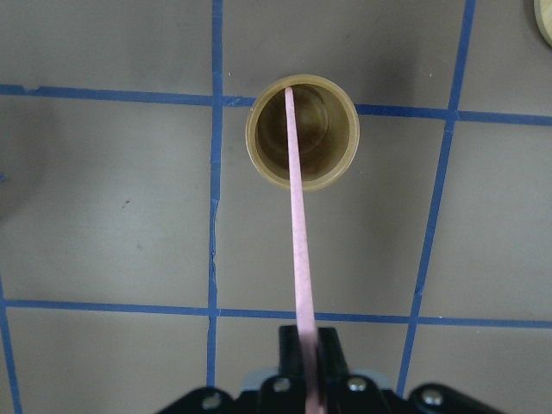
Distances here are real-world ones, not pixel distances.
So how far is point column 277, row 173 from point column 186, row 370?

0.313 meters.

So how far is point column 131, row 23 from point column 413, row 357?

0.484 meters.

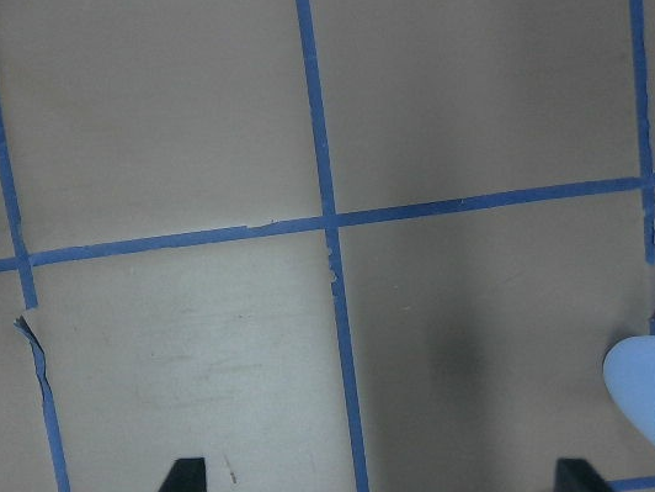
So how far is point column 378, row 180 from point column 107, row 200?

0.208 meters.

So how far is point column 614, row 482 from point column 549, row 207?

0.228 meters.

